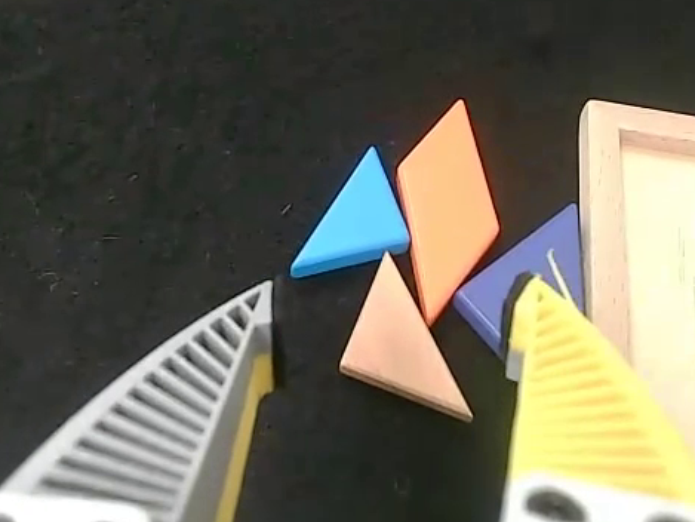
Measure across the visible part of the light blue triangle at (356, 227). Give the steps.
Physical span ≈ 2.3 cm
Opposite edges: (327, 208), (395, 253)
Span in pixels = sqrt((395 - 327)^2 + (253 - 208)^2) = 82 px
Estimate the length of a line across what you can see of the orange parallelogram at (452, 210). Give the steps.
Physical span ≈ 2.5 cm
Opposite edges: (406, 220), (492, 203)
Span in pixels = sqrt((492 - 406)^2 + (220 - 203)^2) = 88 px
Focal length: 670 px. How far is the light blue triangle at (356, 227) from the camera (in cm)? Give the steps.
Distance from the camera = focal length * physical span / span in pixels = 670 * 2.3 / 82 = 18.8 cm
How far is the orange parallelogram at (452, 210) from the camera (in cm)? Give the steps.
Distance from the camera = focal length * physical span / span in pixels = 670 * 2.5 / 88 = 19.0 cm
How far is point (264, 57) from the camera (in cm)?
22.9
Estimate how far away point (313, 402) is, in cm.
17.3
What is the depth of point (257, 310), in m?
0.114
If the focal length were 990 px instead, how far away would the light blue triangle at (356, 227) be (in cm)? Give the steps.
Distance from the camera = focal length * physical span / span in pixels = 990 * 2.3 / 82 = 27.8 cm
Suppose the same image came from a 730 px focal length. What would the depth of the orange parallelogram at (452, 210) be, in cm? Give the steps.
Distance from the camera = focal length * physical span / span in pixels = 730 * 2.5 / 88 = 20.7 cm
